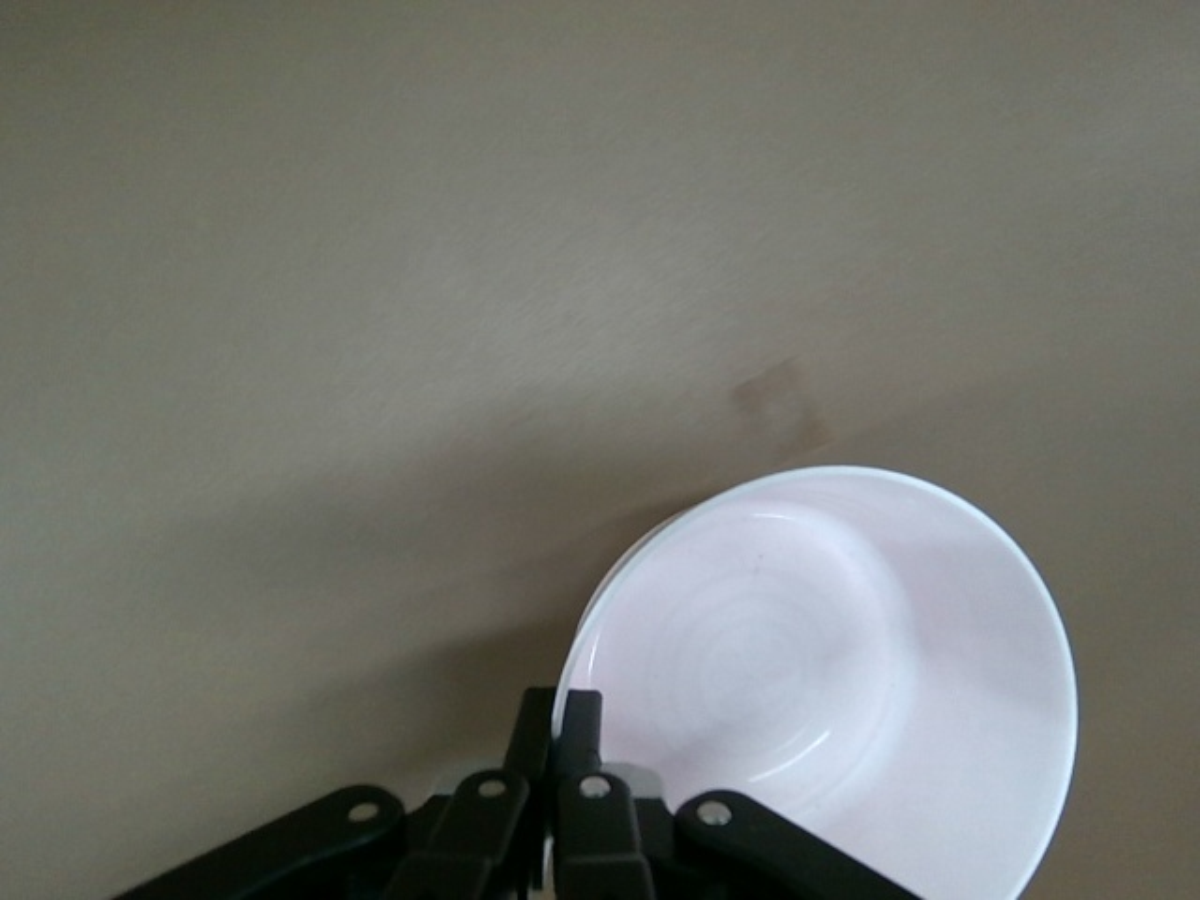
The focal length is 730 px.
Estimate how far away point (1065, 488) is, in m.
0.232
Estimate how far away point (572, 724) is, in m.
0.144
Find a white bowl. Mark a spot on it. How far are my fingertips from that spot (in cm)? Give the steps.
Where the fingertips would meet: pixel (560, 732), depth ≈ 16.4 cm
White bowl: pixel (831, 645), depth ≈ 20.3 cm
Forward = object depth − fingertip depth = 20.3 − 16.4 = 3.9 cm
Right of the fingertips ≈ 7.4 cm
Down from the fingertips ≈ -1.0 cm
Total distance = √(forward² + right² + down²) = √(3.9² + 7.4² + (-1.0)²) = 8.4 cm
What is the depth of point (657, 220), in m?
0.213
